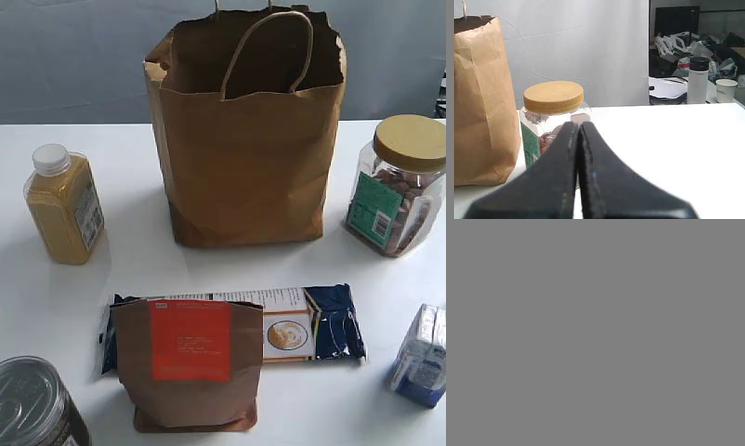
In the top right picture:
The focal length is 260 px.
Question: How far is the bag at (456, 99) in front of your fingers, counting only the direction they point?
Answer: 24.4 cm.

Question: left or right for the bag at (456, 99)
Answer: Left.

